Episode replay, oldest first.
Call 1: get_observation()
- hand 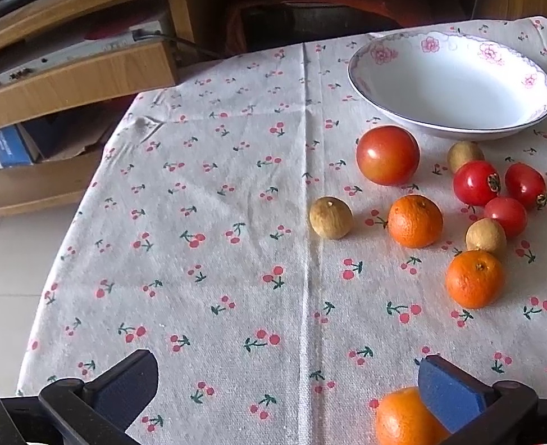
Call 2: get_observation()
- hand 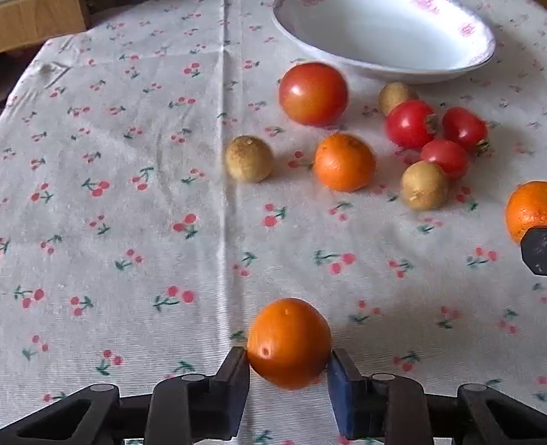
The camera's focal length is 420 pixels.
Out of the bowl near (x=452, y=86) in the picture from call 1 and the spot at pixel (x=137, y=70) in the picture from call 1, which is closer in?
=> the bowl near (x=452, y=86) in the picture from call 1
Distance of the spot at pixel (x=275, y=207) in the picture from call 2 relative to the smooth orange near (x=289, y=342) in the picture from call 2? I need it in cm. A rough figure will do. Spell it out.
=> ten centimetres
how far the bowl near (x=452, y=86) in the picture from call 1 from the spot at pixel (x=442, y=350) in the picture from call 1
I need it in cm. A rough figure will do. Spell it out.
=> twenty-seven centimetres
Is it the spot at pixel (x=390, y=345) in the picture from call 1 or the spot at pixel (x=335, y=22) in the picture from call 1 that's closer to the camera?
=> the spot at pixel (x=390, y=345) in the picture from call 1
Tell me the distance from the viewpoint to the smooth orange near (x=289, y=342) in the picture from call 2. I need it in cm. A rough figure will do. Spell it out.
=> thirteen centimetres
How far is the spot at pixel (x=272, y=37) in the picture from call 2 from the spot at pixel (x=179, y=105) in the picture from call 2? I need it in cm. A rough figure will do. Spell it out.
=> twelve centimetres
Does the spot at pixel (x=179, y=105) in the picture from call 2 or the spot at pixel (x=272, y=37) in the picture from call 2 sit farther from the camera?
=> the spot at pixel (x=272, y=37) in the picture from call 2
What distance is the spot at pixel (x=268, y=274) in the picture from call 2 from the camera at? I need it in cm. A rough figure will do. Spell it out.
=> twenty centimetres
